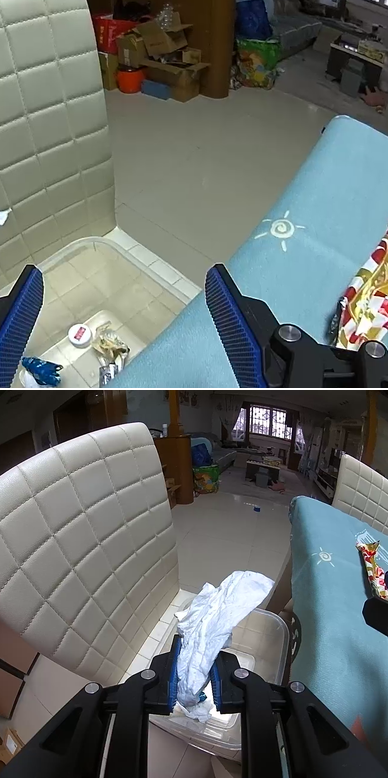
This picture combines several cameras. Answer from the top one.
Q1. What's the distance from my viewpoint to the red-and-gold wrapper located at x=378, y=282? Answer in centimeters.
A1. About 21.4 cm.

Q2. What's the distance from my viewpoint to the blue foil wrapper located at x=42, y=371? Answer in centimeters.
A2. About 37.2 cm.

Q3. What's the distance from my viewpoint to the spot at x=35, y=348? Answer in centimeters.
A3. About 42.6 cm.

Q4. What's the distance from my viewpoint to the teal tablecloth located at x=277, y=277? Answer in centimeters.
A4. About 23.7 cm.

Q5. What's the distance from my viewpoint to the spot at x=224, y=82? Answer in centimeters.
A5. About 218.9 cm.

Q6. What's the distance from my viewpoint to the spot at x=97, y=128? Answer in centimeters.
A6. About 47.1 cm.

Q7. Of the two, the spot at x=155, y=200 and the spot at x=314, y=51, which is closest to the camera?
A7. The spot at x=155, y=200 is nearer the lens.

